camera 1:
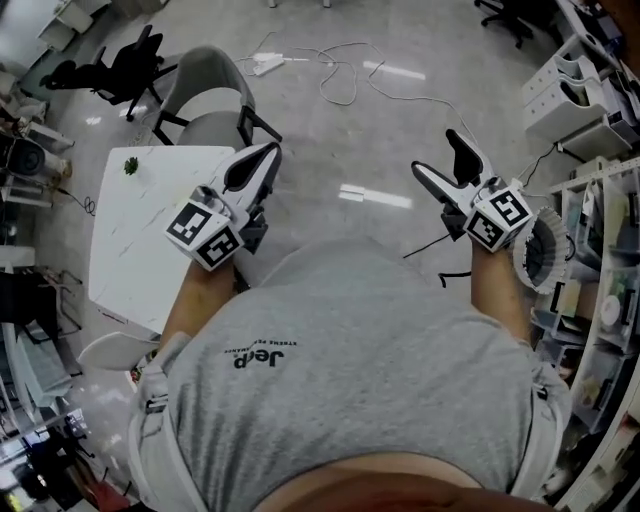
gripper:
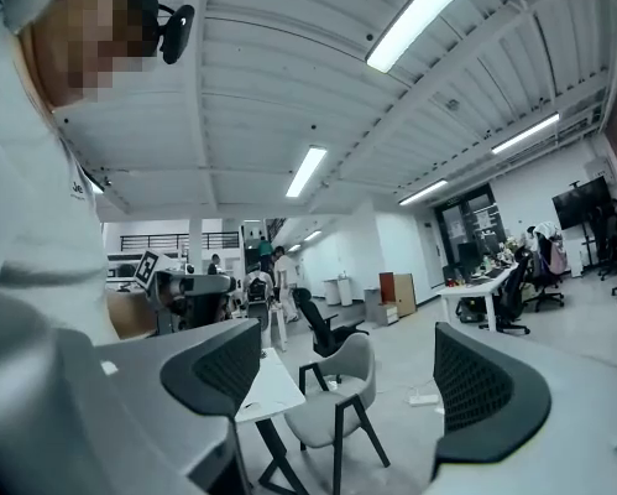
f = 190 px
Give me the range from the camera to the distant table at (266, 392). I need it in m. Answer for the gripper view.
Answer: ~0.65 metres.
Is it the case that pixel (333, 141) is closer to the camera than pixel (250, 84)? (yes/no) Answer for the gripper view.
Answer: No.
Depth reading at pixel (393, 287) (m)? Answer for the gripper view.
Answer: ~3.54 metres.
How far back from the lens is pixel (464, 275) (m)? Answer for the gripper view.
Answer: ~1.66 metres.
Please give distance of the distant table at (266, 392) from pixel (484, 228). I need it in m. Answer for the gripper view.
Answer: ~5.00 metres.
